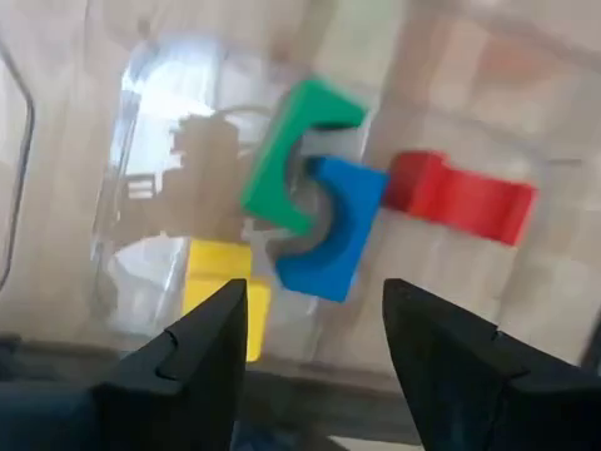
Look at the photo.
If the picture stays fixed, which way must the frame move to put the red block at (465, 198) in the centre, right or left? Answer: right
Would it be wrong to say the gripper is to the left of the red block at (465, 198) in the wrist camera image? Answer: no
